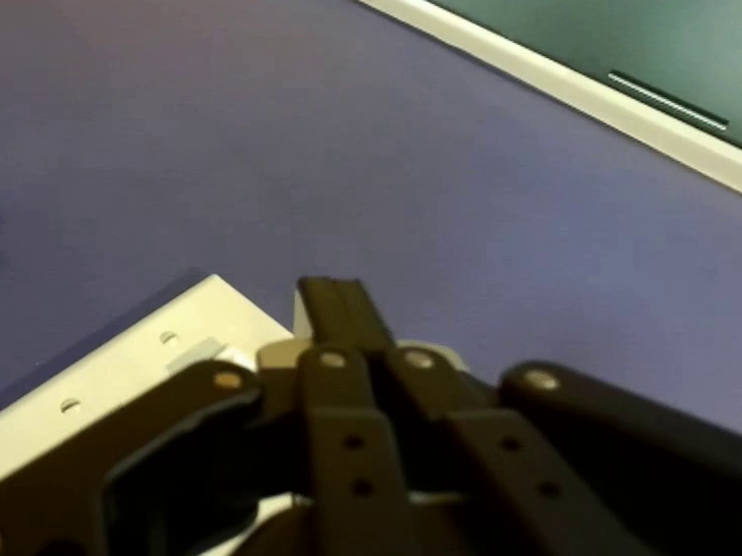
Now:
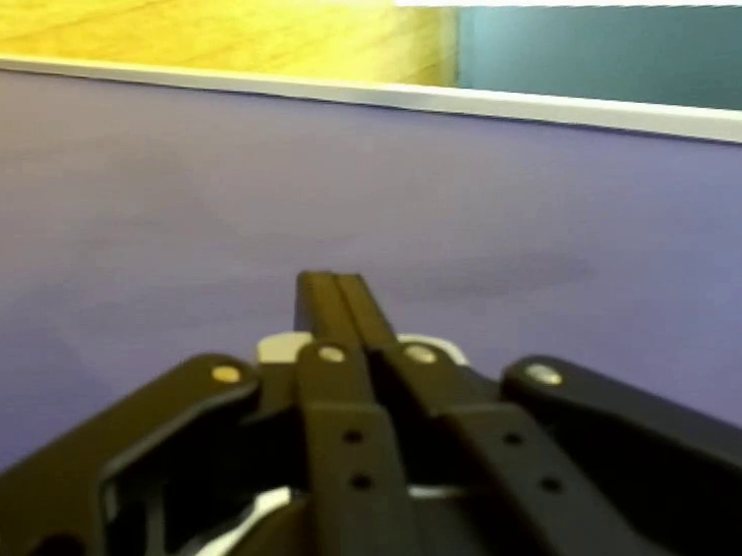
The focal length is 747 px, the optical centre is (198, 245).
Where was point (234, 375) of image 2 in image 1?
on the gripper
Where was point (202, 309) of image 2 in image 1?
[63, 151]
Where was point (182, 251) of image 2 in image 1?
[55, 78]
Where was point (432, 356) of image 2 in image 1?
on the gripper
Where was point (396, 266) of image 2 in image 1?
[259, 155]
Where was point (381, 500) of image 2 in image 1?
on the gripper
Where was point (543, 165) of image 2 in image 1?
[416, 84]
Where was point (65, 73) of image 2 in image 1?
out of view
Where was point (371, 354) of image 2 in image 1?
on the gripper
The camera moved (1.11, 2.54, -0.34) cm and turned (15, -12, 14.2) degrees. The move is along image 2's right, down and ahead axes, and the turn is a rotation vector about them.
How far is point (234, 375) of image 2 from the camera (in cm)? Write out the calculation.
Same point in image 1: it moves with the camera, so can't triangulate
Depth by eye ≈ 12.1 cm
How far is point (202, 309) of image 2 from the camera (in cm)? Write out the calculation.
Same point in image 1: (63, 151)
Lens distortion: small
Without the rotation = (63, 151) rotated by (-15, 12, -14.2) degrees = (225, 363)
Parallax in y = 363 − 309 = 54 px
Pixels from centre = 363 − 245 = 118 px
Depth = (focal length × move down − pixels from centre × move ahead) / parallax = (747 × 2.54 − 118 × (-0.34)) / 54 = (1897.38 − (-40.12)) / 54 = 1937.5 / 54 = 35.9 cm
